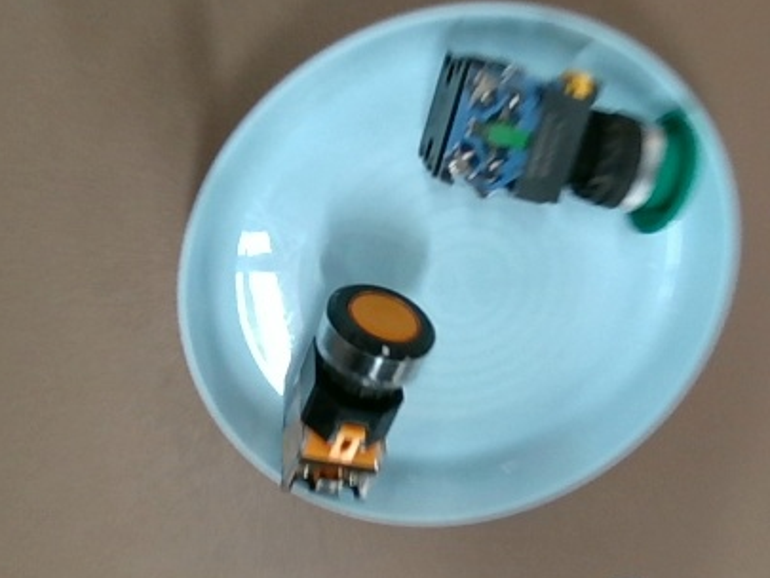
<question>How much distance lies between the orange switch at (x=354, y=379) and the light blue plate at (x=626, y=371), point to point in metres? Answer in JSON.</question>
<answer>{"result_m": 0.119}</answer>
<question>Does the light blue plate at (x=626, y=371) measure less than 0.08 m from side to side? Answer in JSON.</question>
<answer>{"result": false}</answer>
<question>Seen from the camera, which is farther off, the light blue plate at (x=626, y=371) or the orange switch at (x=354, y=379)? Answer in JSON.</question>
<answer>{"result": "light blue plate"}</answer>
